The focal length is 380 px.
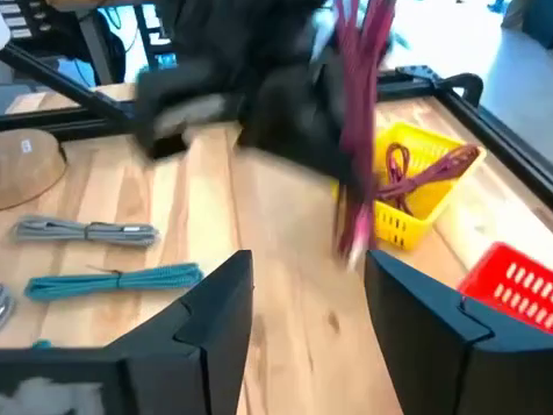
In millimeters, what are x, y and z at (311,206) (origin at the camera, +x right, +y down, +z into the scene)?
(41, -1, 438)

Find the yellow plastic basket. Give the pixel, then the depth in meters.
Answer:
[414,185], 0.390 meters

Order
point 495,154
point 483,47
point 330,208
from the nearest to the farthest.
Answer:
point 330,208
point 495,154
point 483,47

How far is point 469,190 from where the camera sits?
0.446 metres

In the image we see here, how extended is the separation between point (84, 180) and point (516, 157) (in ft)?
1.808

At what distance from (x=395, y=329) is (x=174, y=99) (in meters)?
0.150

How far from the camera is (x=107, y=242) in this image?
0.406 meters

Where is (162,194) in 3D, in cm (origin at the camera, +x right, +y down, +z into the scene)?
(-14.0, -1.6, 46.5)

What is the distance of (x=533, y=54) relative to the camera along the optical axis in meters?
2.694

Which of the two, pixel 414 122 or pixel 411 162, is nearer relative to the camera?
pixel 411 162

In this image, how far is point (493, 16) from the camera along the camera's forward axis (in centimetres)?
329.4

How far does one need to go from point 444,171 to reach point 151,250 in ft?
1.040

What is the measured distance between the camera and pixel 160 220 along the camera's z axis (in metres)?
0.432

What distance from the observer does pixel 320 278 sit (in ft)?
1.191

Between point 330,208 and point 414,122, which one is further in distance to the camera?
point 414,122

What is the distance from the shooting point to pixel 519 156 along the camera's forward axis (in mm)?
466

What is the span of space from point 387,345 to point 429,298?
0.025 metres

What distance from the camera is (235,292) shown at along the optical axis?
7.8 cm
